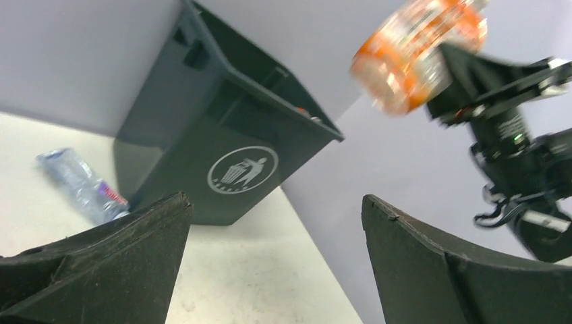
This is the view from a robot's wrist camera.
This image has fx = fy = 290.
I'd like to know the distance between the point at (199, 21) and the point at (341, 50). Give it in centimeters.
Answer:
Around 47.4 centimeters, point to point.
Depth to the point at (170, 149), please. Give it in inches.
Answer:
17.4 inches.
